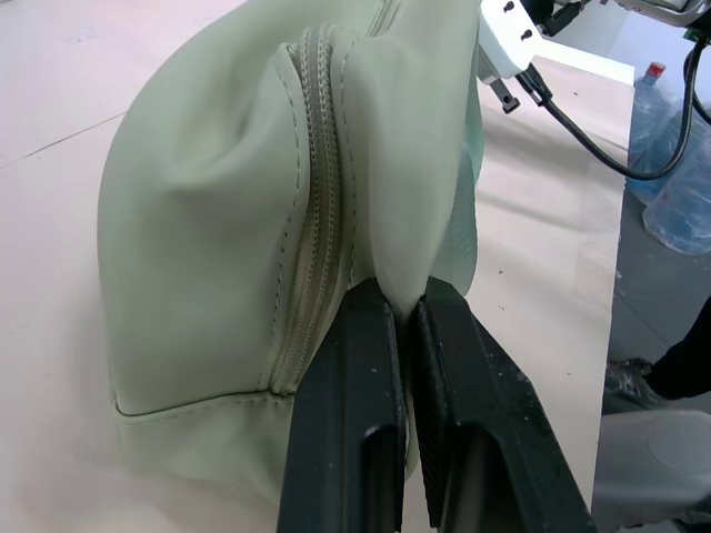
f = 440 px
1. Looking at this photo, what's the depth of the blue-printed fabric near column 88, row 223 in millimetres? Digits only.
blue-printed fabric not visible
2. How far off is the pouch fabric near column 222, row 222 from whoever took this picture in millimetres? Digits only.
89
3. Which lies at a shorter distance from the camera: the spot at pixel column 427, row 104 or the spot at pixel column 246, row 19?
spot at pixel column 427, row 104
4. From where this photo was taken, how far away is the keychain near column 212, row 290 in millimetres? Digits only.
not in this picture
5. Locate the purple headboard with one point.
not in this picture
